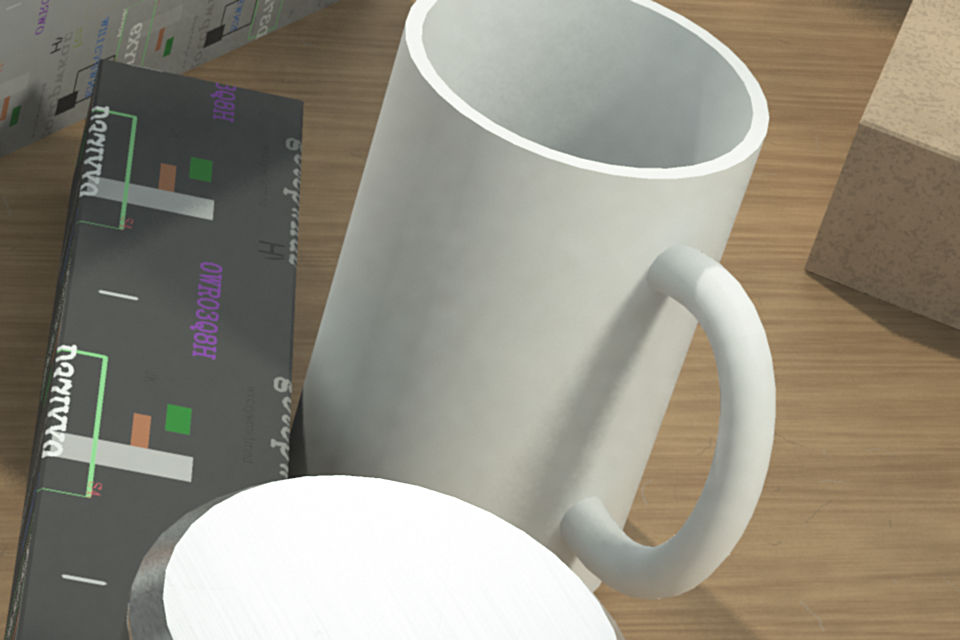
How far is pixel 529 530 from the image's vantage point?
625mm

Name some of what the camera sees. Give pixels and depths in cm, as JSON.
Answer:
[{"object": "mug", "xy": [548, 280], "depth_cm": 59.1}]

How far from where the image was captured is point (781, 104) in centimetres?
83.7

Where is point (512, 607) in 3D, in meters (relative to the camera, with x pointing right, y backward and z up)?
(0.005, -0.467, -0.041)

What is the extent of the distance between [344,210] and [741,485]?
18.4cm

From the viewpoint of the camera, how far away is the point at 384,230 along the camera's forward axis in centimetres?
60.6

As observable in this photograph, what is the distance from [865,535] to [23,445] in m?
0.179

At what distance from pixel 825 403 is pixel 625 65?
4.90 inches

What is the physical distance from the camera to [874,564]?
0.687 m

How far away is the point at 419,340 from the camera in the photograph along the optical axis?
606 millimetres

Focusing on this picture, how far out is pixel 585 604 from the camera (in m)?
0.472

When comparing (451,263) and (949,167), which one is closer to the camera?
(451,263)

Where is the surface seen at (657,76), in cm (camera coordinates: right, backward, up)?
(3.4, -63.7, 4.7)

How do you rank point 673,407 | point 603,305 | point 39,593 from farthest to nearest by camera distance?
1. point 673,407
2. point 603,305
3. point 39,593

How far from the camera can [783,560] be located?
2.231 ft

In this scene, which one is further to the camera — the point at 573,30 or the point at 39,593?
the point at 573,30

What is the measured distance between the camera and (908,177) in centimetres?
75.3

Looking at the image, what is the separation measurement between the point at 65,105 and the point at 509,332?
177 millimetres
